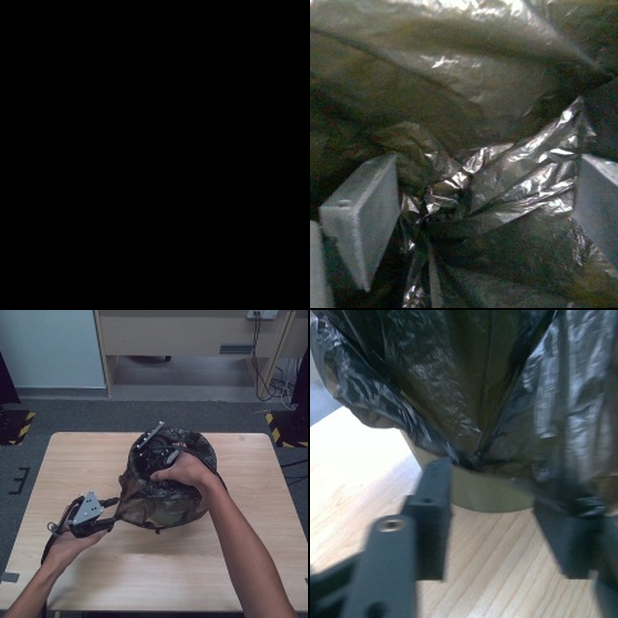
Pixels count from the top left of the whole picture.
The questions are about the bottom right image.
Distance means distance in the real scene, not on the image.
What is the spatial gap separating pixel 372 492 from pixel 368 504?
15 mm

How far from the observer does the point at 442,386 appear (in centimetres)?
11.7

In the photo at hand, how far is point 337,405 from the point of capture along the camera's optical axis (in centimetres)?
187.4

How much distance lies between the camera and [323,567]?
8.95 inches

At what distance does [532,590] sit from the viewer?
0.602 ft

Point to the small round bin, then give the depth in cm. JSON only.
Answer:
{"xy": [485, 494], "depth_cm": 22.1}

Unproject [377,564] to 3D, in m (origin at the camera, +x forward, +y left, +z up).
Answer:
(0.058, 0.018, -0.021)

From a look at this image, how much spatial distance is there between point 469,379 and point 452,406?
0.046 feet

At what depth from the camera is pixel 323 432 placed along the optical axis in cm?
39.7

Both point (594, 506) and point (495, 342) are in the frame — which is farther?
point (495, 342)

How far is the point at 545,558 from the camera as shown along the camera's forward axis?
0.20 m

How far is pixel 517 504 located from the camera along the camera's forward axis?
8.94 inches

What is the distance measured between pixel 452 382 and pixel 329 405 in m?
2.04

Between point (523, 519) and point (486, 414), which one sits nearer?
point (486, 414)

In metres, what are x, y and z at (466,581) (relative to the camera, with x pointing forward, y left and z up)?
(0.197, -0.001, -0.083)

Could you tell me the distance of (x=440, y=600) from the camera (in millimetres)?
190

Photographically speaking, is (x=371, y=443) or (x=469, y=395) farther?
(x=371, y=443)

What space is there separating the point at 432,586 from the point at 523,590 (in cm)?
6.4
